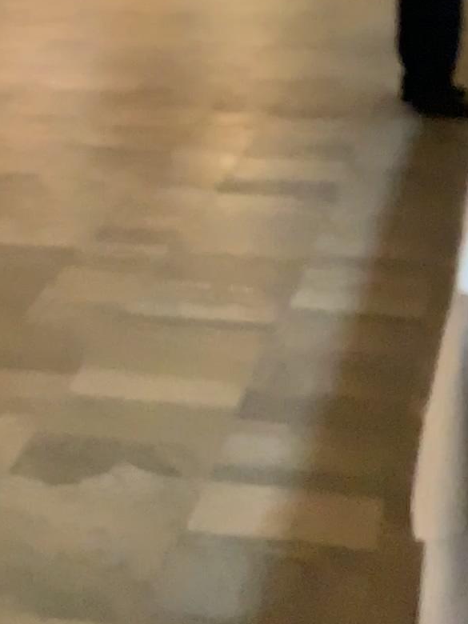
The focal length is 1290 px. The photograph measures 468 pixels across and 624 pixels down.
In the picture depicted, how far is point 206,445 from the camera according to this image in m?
3.07

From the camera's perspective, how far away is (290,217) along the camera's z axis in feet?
14.7

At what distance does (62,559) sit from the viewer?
8.73ft

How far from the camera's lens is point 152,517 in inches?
110

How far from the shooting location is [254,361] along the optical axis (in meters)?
3.47

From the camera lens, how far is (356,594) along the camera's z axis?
99.6 inches

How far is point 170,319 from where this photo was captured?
373cm
